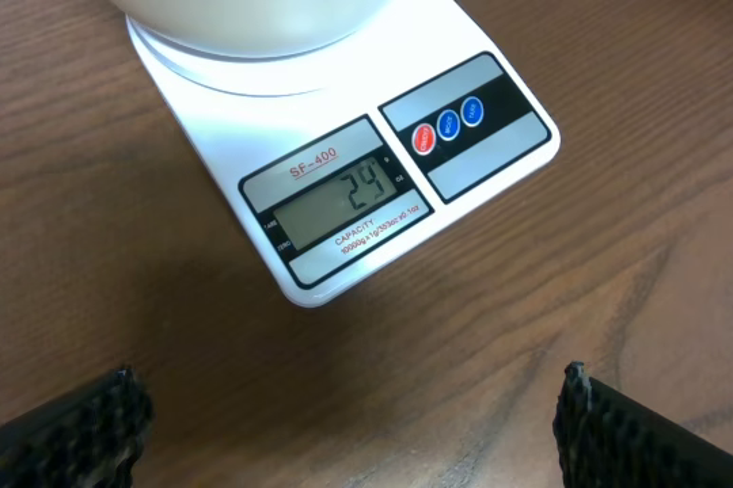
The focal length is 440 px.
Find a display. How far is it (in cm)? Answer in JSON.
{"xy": [348, 195], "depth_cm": 19.0}
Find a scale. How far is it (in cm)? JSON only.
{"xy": [363, 136], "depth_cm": 19.7}
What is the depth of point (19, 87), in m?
0.221
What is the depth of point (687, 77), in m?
0.245
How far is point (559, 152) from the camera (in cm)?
22.4
